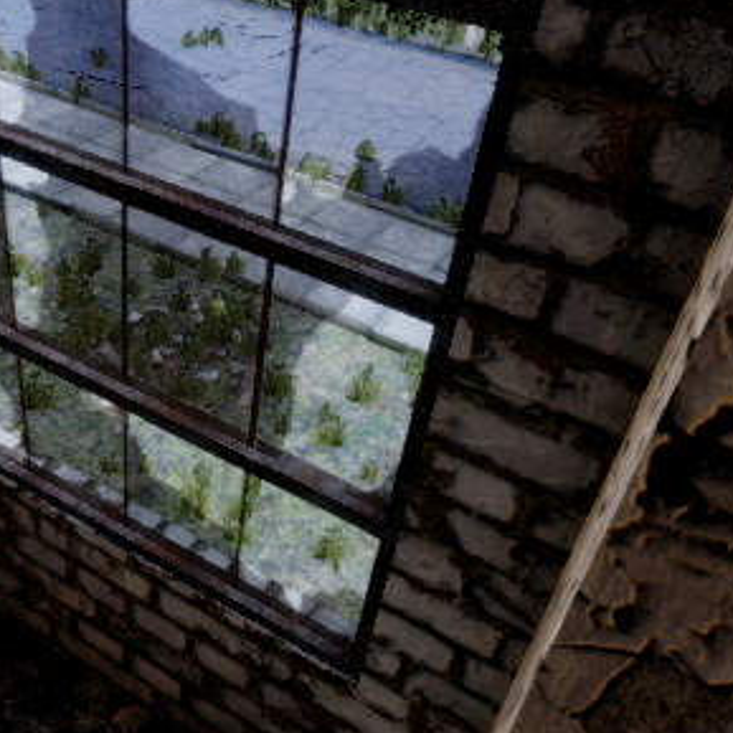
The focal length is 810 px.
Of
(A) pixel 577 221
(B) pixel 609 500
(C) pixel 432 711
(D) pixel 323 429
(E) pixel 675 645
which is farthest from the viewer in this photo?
(D) pixel 323 429

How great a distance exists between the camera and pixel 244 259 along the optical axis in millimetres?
10271

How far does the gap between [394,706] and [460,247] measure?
2.34 m

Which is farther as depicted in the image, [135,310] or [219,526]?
[135,310]

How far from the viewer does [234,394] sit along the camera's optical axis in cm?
817

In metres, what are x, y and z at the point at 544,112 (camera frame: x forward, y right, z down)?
(2.21, 0.48, -0.70)

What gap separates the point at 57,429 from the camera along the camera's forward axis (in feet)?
24.1

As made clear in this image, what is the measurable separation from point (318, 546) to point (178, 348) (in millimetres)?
3057

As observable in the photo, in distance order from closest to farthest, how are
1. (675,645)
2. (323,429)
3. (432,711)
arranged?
(675,645), (432,711), (323,429)

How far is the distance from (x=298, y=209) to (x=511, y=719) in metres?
9.86

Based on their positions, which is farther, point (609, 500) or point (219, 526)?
point (219, 526)

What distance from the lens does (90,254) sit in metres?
9.20

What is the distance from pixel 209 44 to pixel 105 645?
1532cm

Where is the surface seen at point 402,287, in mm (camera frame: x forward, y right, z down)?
(2737, 110, -272)

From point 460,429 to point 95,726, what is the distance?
3.43 meters

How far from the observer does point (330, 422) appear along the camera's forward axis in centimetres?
803

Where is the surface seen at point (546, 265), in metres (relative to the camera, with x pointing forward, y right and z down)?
(2.44, 0.52, -0.31)

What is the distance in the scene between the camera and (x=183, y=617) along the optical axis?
432 centimetres

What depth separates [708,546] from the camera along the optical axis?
1.73 metres

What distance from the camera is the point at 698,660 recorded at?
1890mm

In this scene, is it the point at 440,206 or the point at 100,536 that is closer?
the point at 100,536

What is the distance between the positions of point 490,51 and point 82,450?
15421 mm

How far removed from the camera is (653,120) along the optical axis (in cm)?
211
